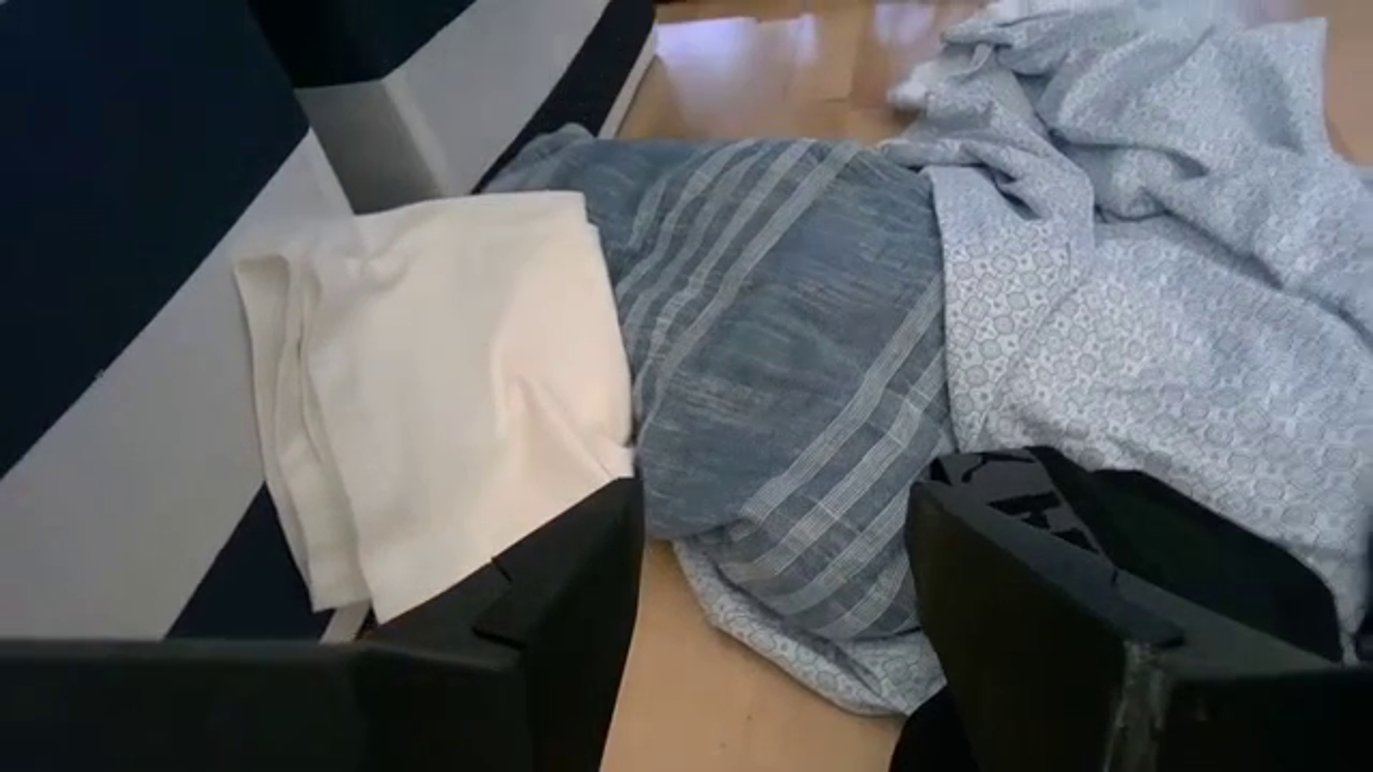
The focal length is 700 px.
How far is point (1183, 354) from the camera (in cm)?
23.9
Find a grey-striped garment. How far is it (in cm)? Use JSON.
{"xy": [769, 236], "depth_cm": 26.6}
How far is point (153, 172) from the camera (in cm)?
17.2
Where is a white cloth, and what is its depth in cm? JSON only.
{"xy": [440, 367], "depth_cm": 23.4}
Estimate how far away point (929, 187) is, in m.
0.277
